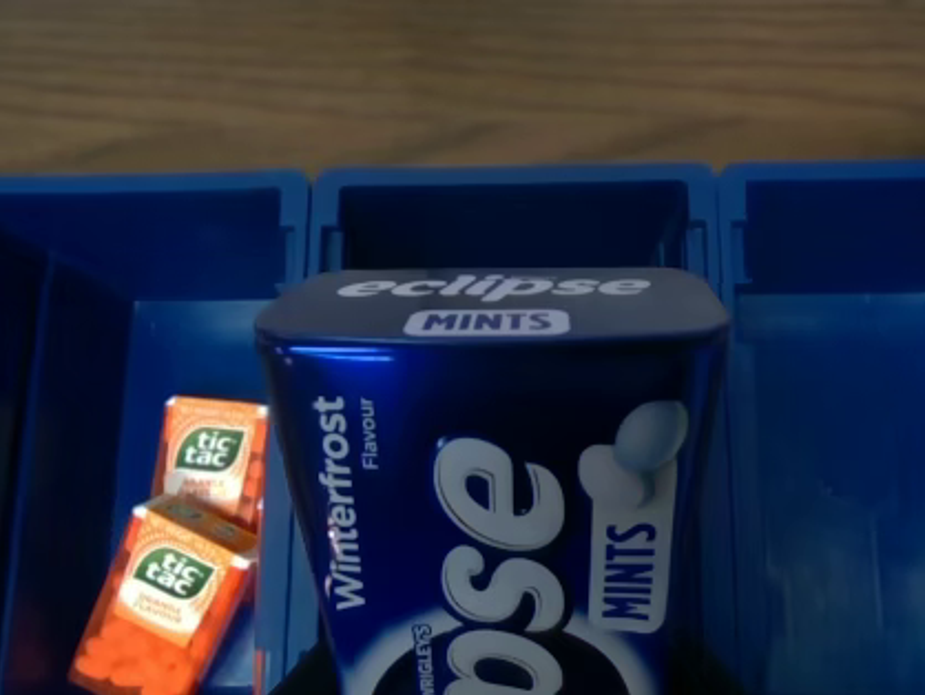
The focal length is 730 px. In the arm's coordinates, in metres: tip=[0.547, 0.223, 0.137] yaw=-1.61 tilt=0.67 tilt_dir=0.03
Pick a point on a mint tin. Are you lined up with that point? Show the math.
Mint tin: pixel (499, 556)
Spot straight below the gripper: (529, 627)
Error right in the picture ≈ -0.001 m
Error up in the picture ≈ 0.010 m
Picture right, in the arm's axes = (cos(yaw), sin(yaw)) = (cos(-1.61), sin(-1.61)) = (-0.039, -0.999)
Picture up, in the arm's axes = (-sin(yaw), cos(yaw)) = (0.999, -0.039)
Move = error right × picture right + error up × picture up = -0.001 × (-0.039, -0.999) + 0.010 × (0.999, -0.039) = (0.010, 0.001) m
Goal = tip + move = (0.547, 0.223) + (0.010, 0.001) = (0.557, 0.224) m
Distance to move = √(0.010² + 0.001²) = 0.010 m
Lined up (within 0.02 m)? 0.010 < 0.02, so yes
